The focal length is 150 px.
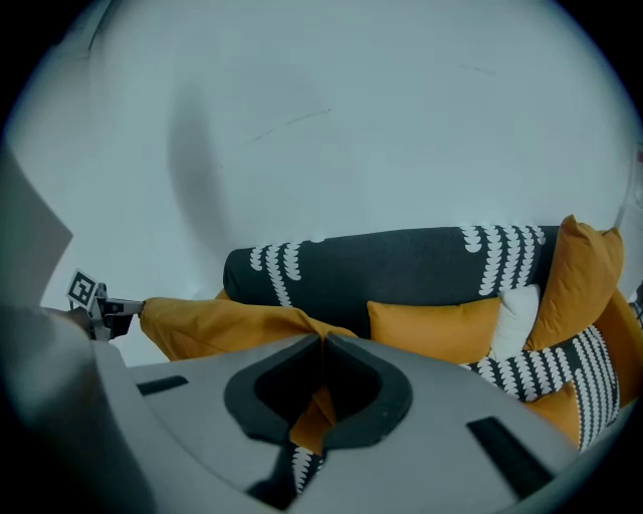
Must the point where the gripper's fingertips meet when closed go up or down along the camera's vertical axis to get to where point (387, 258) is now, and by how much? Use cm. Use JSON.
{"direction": "up", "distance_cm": 5.0}

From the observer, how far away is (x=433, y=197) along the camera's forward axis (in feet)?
0.929

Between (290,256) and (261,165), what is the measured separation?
253 mm

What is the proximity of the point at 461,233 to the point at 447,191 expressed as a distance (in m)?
0.105

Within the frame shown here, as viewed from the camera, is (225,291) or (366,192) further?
(225,291)

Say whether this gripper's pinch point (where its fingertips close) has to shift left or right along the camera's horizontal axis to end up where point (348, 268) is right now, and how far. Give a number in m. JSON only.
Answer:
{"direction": "right", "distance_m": 0.069}

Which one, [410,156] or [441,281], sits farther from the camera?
[441,281]

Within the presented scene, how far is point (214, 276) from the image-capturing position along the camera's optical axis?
0.703 metres

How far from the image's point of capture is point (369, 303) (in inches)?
14.46

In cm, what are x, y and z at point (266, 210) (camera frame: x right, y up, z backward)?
(-16.0, 13.3, -40.3)

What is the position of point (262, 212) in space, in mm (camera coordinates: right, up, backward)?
(-175, 130, -410)

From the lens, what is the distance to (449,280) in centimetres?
30.2

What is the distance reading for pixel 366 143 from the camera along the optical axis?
257mm

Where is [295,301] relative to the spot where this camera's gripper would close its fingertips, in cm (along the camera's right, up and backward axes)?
(-8.0, -8.8, -35.9)

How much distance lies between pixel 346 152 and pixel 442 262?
32.7 centimetres

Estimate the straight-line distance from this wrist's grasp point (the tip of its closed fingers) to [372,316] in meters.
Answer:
0.297

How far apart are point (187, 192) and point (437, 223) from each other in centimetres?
80.1

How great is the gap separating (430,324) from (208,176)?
2.428ft

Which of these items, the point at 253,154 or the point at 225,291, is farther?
the point at 225,291

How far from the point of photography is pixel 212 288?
79.0 cm

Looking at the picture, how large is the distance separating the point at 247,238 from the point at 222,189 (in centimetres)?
17.8

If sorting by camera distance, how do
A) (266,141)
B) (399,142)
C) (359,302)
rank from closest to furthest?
(399,142) → (266,141) → (359,302)

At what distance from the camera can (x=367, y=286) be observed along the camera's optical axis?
1.220 feet

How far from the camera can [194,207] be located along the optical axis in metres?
0.457

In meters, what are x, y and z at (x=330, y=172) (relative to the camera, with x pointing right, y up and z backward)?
(0.015, 0.189, -0.310)

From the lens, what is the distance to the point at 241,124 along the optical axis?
271 millimetres

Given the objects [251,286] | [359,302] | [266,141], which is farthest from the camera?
[251,286]
